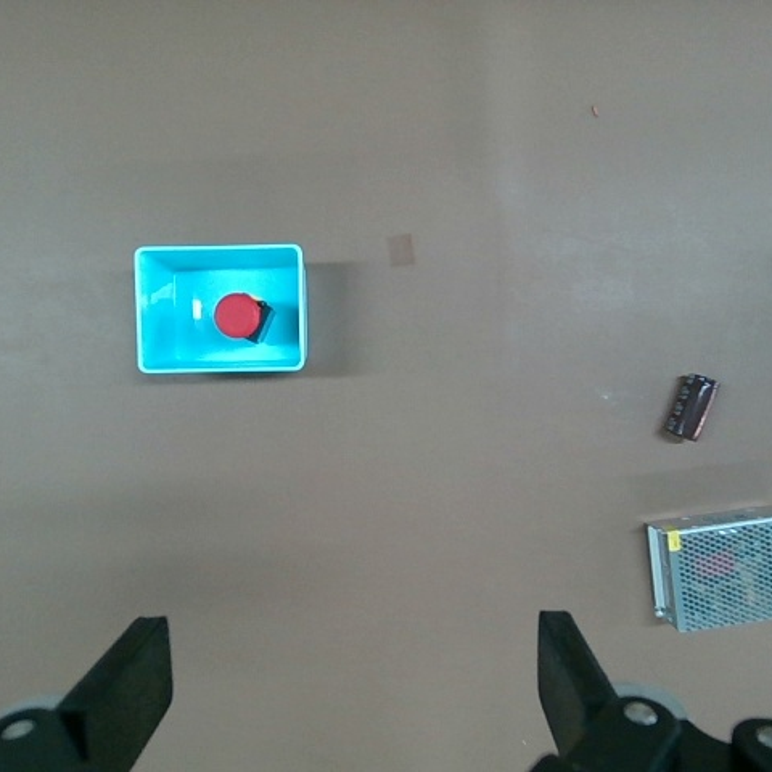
Tell me how wide the red button at 237,314 is.
1. 3.9 cm
2. 2.6 cm
3. 5.9 cm
4. 8.8 cm
=> 1. 3.9 cm
Please report the distance between the lens and the red button at 237,314.
1. 52.4 cm
2. 11.7 cm
3. 24.8 cm
=> 1. 52.4 cm
